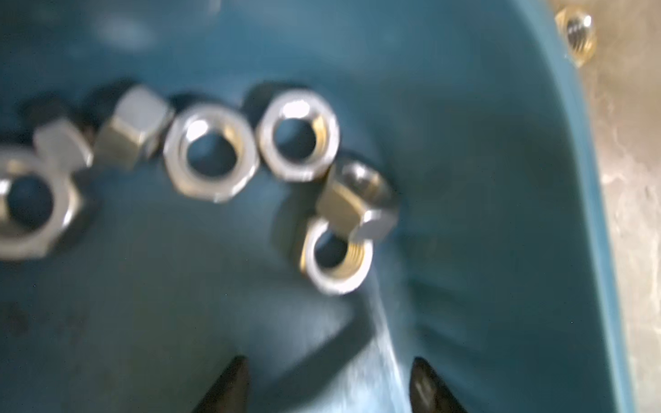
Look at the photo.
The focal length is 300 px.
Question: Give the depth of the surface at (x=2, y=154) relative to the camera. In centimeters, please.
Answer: 6.7cm

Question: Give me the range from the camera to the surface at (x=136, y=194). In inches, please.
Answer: 3.4in

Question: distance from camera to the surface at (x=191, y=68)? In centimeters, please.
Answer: 7.5cm

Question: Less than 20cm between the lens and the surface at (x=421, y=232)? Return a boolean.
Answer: true

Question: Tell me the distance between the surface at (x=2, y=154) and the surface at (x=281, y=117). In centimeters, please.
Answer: 6.5cm

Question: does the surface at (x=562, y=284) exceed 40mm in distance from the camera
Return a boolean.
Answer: true

